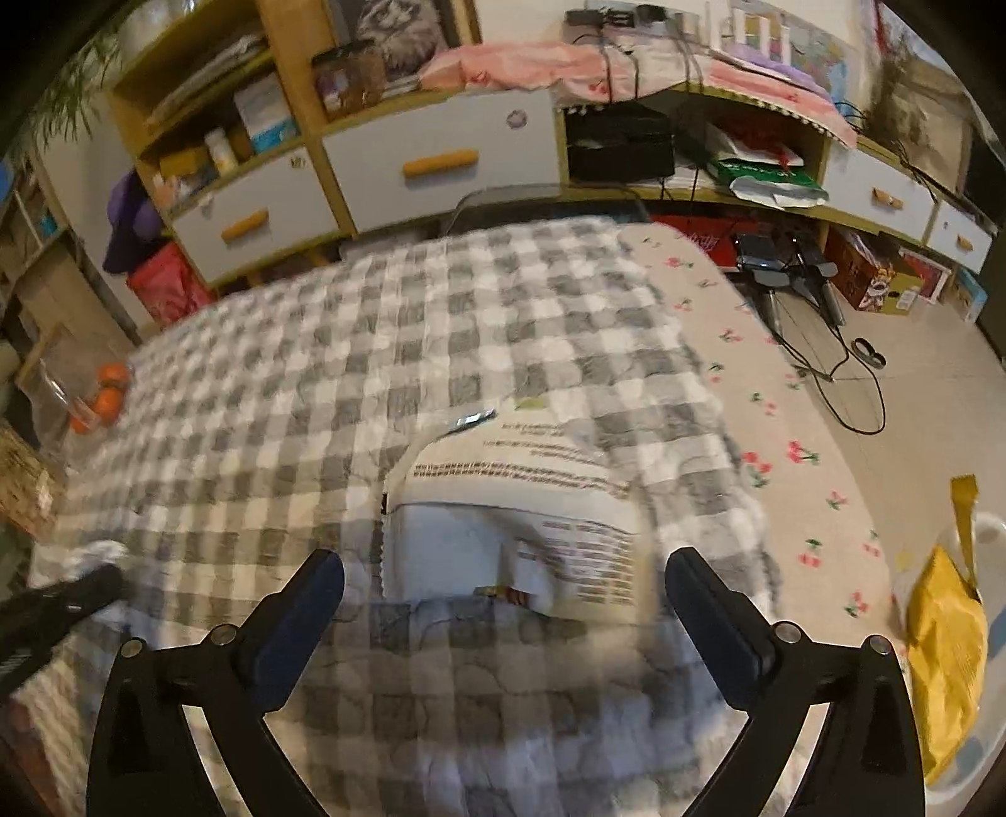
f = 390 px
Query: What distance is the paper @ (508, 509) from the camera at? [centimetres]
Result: Looks like 12.2 cm.
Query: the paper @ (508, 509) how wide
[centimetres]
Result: It measures about 9.0 cm.
